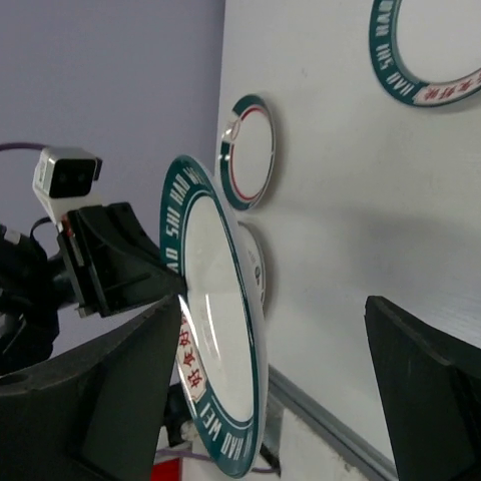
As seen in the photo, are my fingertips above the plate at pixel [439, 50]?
No

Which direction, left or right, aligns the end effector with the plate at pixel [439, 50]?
Right

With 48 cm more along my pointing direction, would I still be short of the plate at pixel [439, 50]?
No

